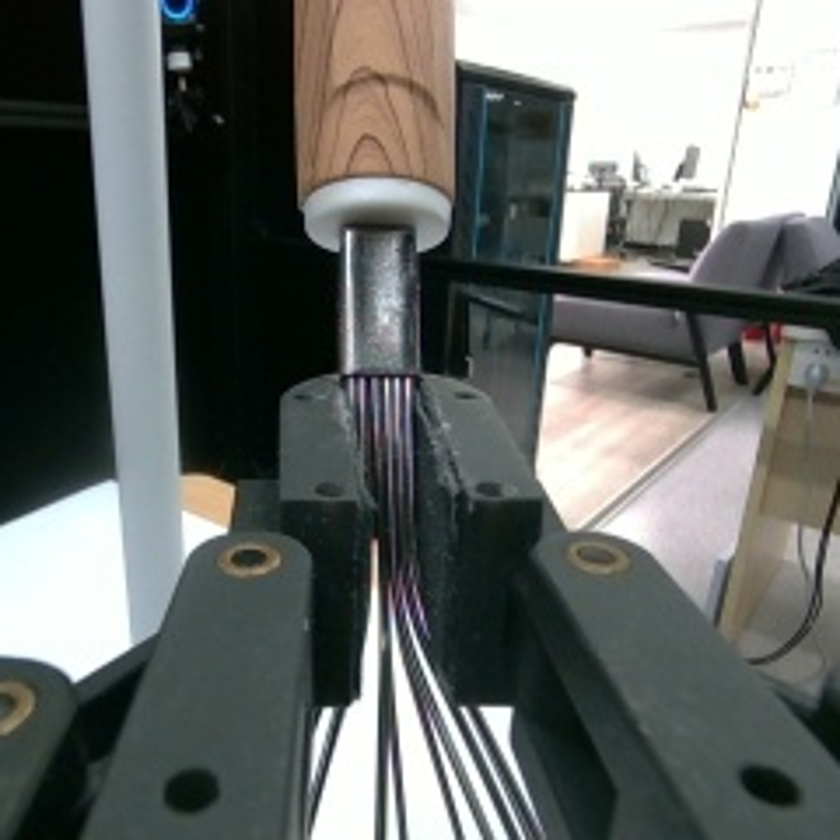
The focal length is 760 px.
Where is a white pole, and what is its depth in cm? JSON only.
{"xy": [141, 491], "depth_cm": 23.1}
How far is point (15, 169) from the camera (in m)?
1.30
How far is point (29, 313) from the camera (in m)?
1.39
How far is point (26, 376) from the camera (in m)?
1.41
